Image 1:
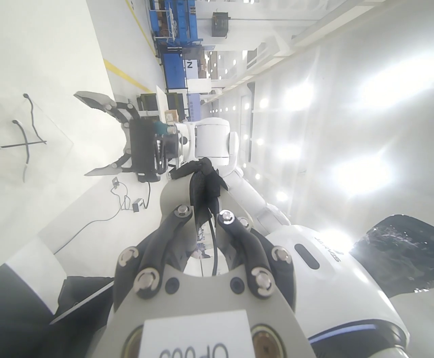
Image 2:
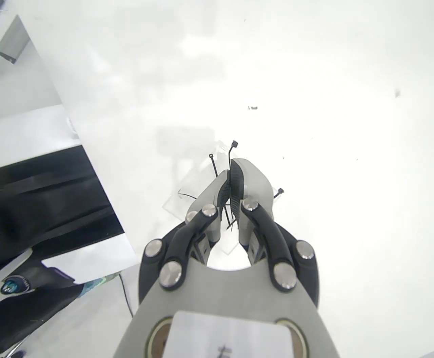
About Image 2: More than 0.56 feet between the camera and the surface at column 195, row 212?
No
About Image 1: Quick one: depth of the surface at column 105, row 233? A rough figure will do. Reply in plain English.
It's roughly 5 feet from the lens.
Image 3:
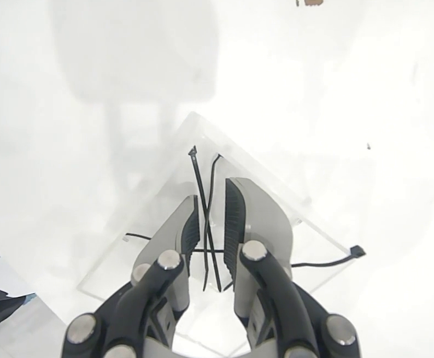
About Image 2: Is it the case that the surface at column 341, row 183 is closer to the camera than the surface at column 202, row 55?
No
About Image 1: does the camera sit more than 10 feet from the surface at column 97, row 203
No
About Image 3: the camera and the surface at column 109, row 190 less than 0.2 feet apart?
No
